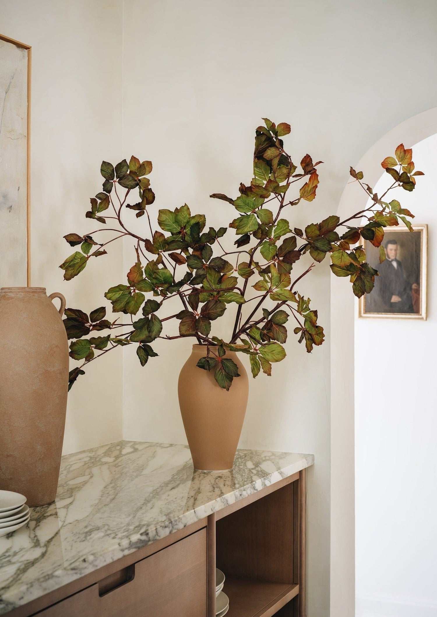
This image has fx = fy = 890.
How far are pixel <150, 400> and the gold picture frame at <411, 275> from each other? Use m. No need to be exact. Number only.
1.6
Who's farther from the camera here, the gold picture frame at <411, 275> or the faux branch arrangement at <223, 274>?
gold picture frame
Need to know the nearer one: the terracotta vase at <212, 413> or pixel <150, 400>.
terracotta vase at <212, 413>
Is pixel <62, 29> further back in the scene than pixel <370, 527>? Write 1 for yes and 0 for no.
0
